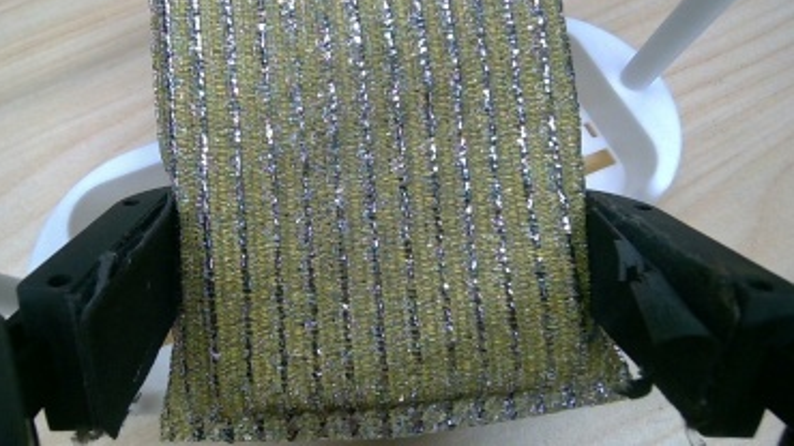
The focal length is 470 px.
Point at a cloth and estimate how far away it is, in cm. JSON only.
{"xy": [368, 108], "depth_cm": 8.7}
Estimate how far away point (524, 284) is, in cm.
8.4
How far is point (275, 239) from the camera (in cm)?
8.4
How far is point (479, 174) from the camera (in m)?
0.086
